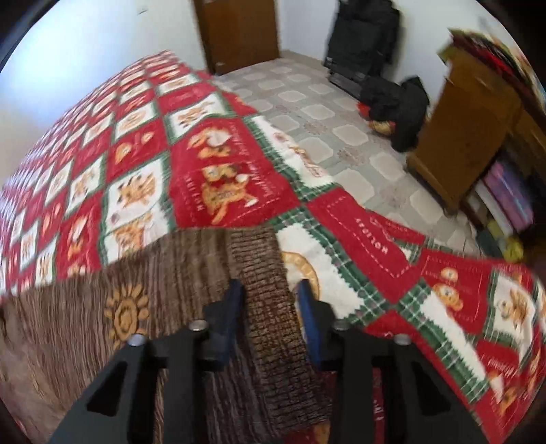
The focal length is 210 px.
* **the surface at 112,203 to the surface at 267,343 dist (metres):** 0.248
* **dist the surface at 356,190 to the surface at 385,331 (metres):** 0.938
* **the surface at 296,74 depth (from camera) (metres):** 1.526
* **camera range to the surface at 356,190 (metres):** 0.936
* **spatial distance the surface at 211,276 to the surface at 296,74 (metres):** 2.073
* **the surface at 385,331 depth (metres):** 0.111
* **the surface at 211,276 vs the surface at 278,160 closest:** surface at 211,276
